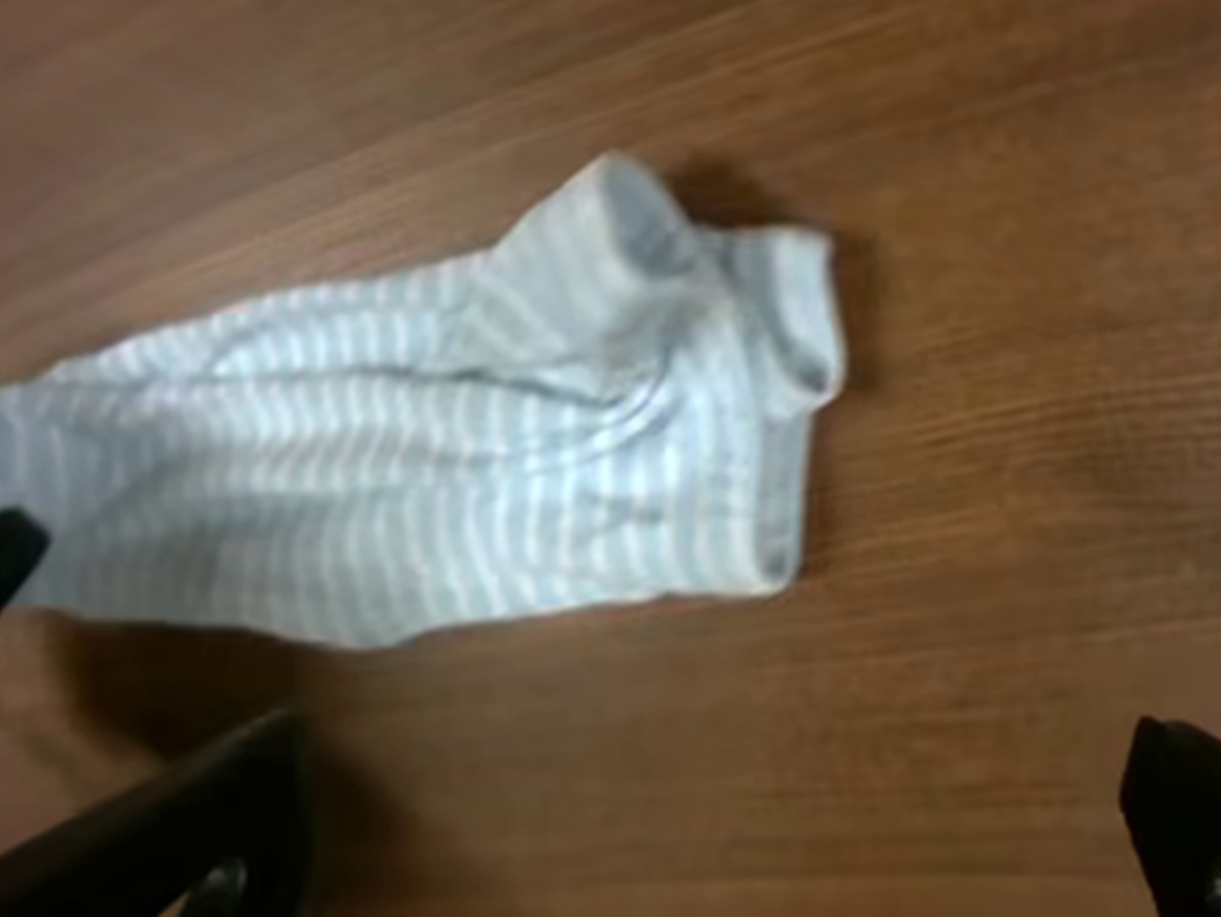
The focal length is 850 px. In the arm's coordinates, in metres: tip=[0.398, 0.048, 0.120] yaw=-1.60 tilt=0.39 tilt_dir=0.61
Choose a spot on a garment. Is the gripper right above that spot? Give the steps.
Garment: at (474, 437)
Going straight down, the gripper lands at: (862, 524)
Gap right in the picture ~ -0.109 m
Gap up in the picture ~ 0.020 m
Picture right, in the arm's axes = (cos(yaw), sin(yaw)) = (cos(-1.60), sin(-1.60)) = (-0.029, -1.000)
Picture up, in the arm's axes = (-sin(yaw), cos(yaw)) = (1.000, -0.029)
Move = gap right * picture right + gap up * picture up = -0.109 * (-0.029, -1.000) + 0.020 * (1.000, -0.029) = (0.023, 0.108) m
Goal = tip + move = (0.398, 0.048) + (0.023, 0.108) = (0.421, 0.156) m
Distance to move = sqrt(0.023**2 + 0.108**2) = 0.110 m
Lined up (within 0.02 m)? 0.110 >= 0.02, so no
